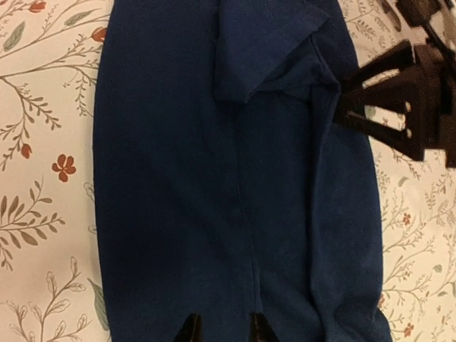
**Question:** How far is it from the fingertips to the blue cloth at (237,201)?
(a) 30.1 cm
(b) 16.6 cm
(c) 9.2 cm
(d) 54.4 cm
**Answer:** c

